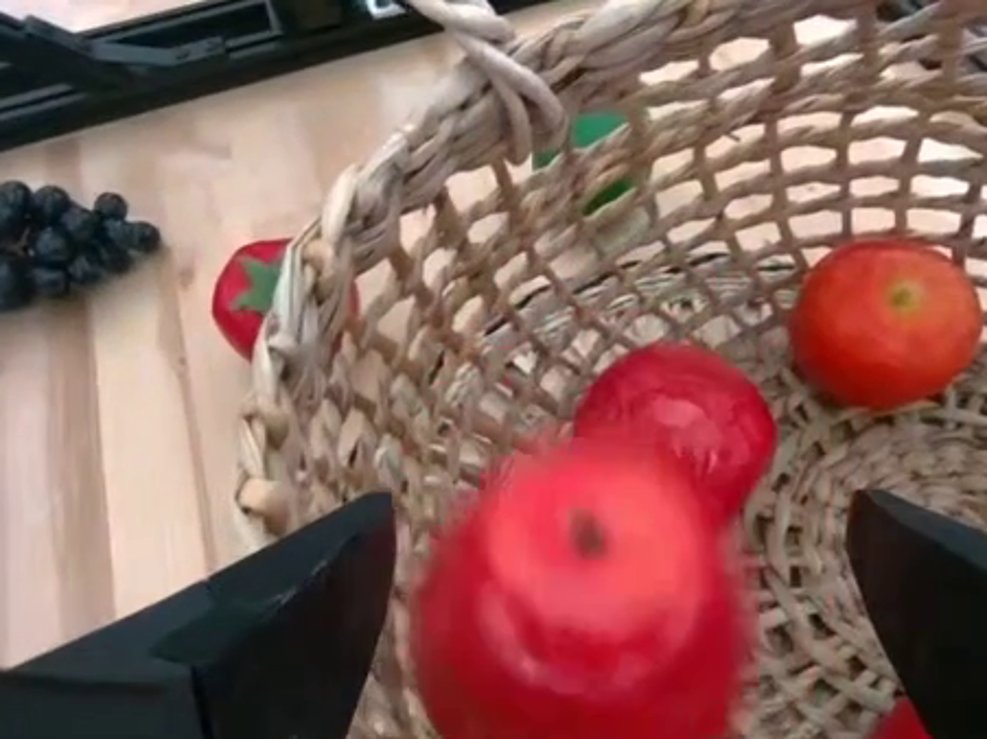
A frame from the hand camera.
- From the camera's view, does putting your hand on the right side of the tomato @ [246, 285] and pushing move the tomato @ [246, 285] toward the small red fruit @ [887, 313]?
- no
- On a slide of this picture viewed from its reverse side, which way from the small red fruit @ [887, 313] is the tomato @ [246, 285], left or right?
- right
